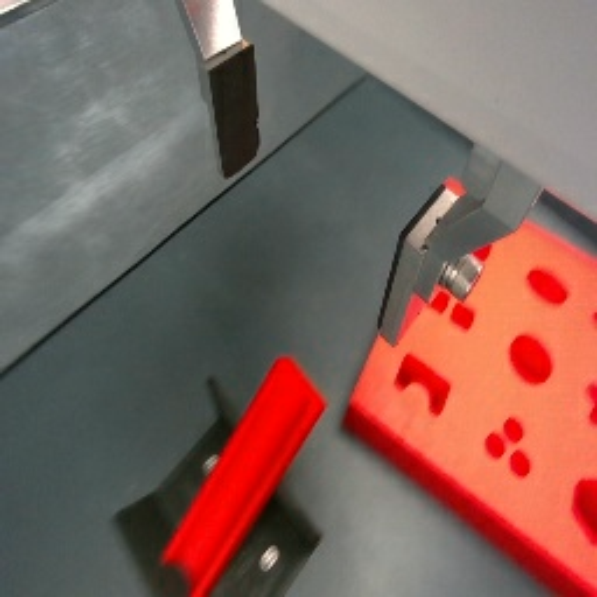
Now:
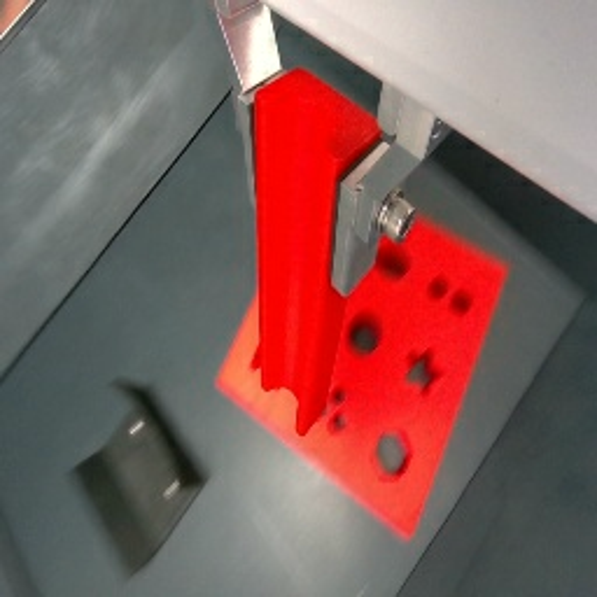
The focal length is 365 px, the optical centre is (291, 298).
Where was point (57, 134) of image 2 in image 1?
[142, 87]
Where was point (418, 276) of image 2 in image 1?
[580, 303]
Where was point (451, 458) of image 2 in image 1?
out of view
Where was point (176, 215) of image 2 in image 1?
[262, 216]
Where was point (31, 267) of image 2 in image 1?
[76, 234]
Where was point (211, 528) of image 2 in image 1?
out of view
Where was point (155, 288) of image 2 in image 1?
[235, 291]
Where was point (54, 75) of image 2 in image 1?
[153, 25]
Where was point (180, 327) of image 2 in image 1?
[270, 341]
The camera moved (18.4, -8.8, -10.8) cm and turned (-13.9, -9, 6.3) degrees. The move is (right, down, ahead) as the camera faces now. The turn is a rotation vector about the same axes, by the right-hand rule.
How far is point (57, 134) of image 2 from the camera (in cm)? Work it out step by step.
In image 1: (142, 87)
Lens distortion: small, but non-square pixels can throw off triangulation
Estimated depth: about 47.6 cm
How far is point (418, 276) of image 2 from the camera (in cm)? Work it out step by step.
In image 1: (580, 303)
Lens distortion: small
With the camera's turn undone = (580, 303) rotated by (13.9, 9, -6.3) degrees = (696, 164)
Disparity in x = 696 - 418 = 278 px
Pixels from centre = 696 - 291 = 405 px
Depth = (focal length * move right - pixels from centre * move ahead) / disparity = (365 * 18.4 - 405 * (-10.8)) / 278 = (6716 - (-4374)) / 278 = 11090 / 278 = 39.9 cm
